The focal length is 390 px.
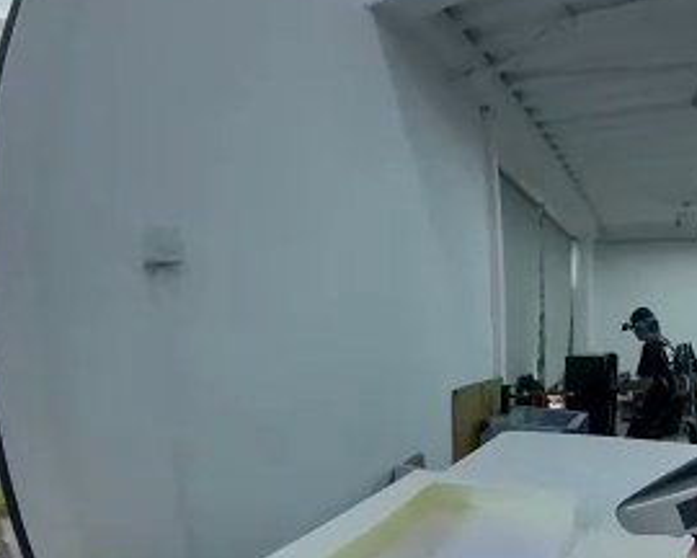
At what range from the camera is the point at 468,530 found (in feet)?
1.27

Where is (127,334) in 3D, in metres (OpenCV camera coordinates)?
(-0.474, 0.096, 0.790)

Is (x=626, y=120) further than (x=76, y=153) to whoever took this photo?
Yes

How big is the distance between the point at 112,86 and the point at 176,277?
469 millimetres

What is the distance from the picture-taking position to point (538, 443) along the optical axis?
76.1 cm

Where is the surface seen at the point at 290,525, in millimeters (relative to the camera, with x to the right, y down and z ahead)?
(-188, 708, 980)

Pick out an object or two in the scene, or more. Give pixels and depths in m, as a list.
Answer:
- tray [442, 517]: 0.419 m

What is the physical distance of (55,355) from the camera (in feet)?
2.20

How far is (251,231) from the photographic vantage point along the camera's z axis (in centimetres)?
107.8

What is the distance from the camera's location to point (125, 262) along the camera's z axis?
81.8 centimetres

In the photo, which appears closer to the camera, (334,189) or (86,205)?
(86,205)

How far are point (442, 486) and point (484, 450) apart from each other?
0.36m

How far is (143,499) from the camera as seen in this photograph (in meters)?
0.72

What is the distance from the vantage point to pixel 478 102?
2.44 meters

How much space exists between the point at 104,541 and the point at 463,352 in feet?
5.62

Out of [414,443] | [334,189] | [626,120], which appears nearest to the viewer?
[334,189]

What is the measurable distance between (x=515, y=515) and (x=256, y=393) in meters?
0.76

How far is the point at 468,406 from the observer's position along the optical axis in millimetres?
1855
